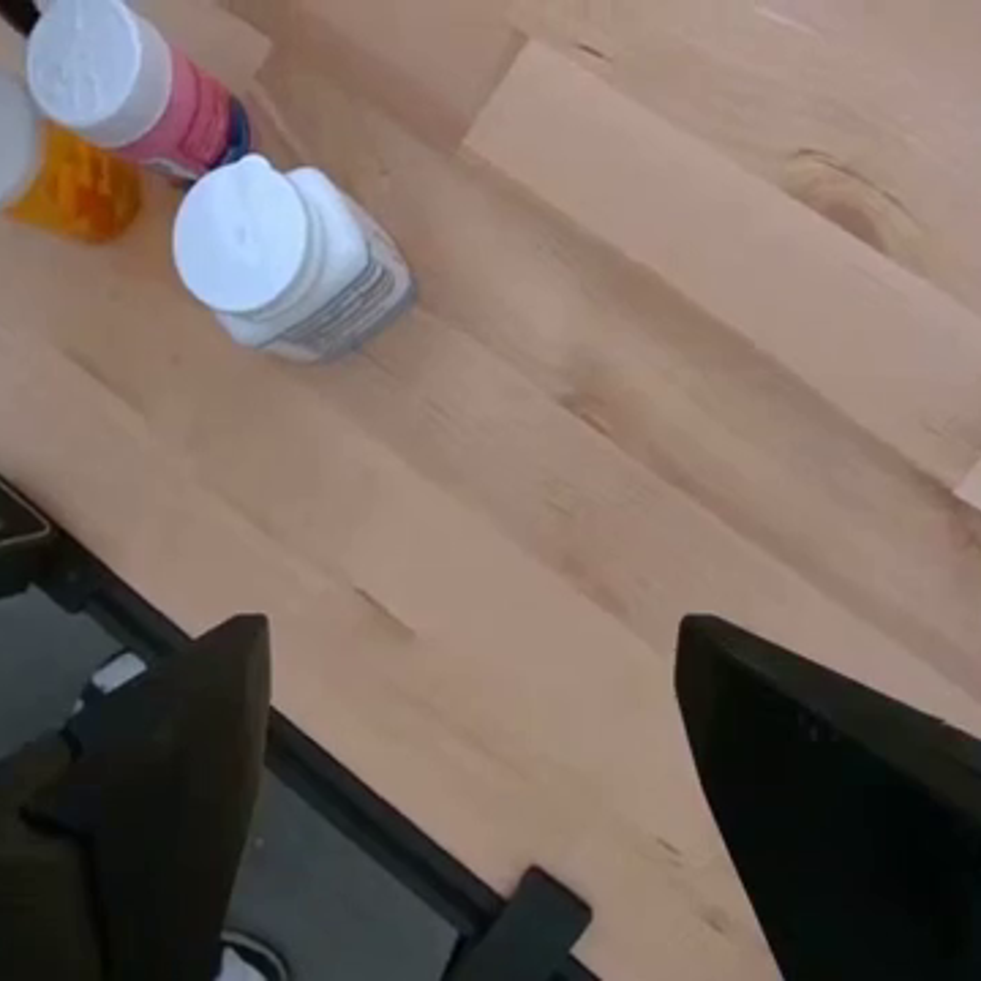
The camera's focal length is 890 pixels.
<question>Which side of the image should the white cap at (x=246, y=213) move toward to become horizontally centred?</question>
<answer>Right.</answer>
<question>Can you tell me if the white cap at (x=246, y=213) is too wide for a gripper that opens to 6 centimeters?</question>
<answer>Nope.</answer>
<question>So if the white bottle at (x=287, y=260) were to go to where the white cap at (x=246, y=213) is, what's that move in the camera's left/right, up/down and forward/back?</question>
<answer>1.1 centimeters to the left, 1.3 centimeters up and 0.2 centimeters forward.</answer>
